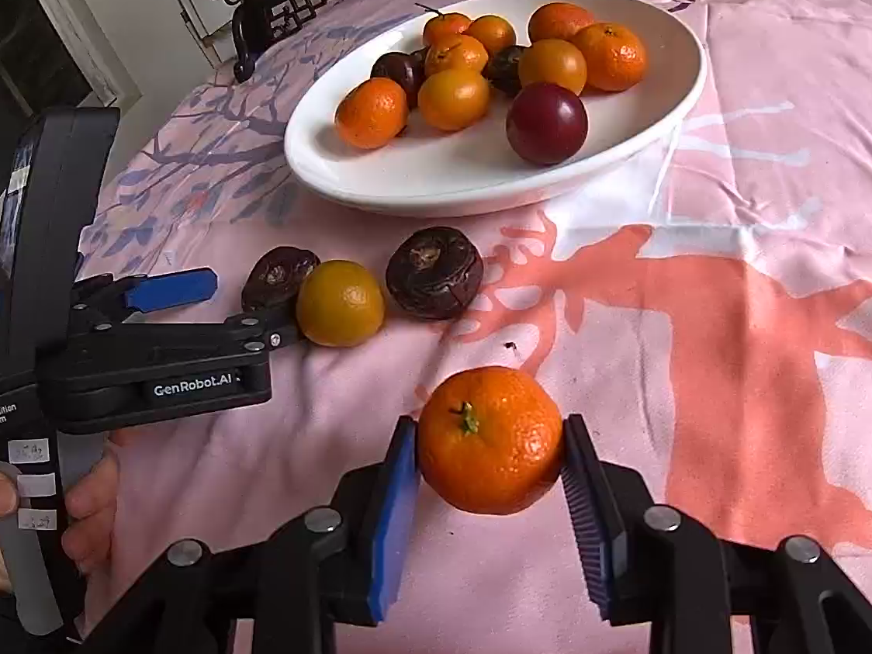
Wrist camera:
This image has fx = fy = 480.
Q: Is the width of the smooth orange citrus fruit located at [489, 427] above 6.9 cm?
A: No.
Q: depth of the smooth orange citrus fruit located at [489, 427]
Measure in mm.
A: 105 mm.
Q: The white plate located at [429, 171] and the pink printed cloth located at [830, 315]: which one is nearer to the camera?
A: The pink printed cloth.
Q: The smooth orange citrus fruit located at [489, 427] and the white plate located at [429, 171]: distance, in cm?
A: 17.3 cm.
